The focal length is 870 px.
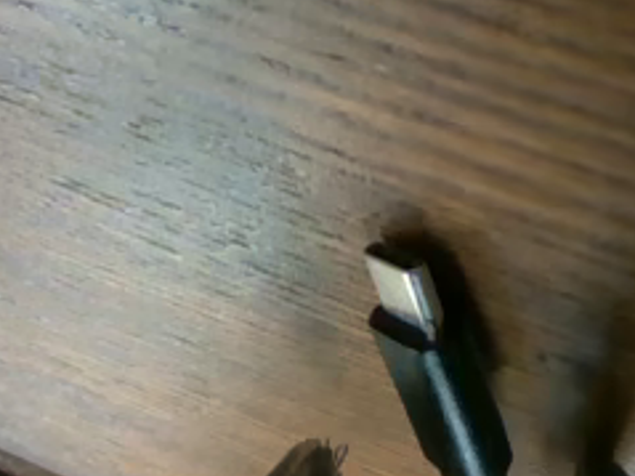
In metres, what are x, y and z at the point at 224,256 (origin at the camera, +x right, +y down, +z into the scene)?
(-0.010, 0.002, 0.100)

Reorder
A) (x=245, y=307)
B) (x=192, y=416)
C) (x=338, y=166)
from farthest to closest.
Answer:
(x=192, y=416), (x=245, y=307), (x=338, y=166)

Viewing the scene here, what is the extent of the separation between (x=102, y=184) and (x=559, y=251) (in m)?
0.052

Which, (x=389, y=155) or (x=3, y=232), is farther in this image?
(x=3, y=232)

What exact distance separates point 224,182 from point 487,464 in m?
0.041

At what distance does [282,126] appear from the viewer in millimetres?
78

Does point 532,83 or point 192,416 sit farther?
point 192,416

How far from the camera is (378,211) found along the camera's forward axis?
81 millimetres

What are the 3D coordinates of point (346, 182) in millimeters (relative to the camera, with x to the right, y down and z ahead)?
(3, -5, 80)

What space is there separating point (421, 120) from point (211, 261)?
0.129 feet

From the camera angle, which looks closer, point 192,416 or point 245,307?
point 245,307

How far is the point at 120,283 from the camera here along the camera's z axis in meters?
0.116

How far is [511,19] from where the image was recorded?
5.8 cm

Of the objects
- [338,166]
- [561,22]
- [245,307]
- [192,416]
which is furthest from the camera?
[192,416]

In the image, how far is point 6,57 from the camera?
90mm

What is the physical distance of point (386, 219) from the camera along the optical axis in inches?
3.20

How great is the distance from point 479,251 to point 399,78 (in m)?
0.019

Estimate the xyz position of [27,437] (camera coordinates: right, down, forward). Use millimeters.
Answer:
(-56, 39, 184)

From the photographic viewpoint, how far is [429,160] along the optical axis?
7.3cm

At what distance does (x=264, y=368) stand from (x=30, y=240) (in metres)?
0.034

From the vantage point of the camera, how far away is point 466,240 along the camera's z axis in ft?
0.256

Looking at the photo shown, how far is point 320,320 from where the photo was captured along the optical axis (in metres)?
0.100

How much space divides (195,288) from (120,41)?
0.036m
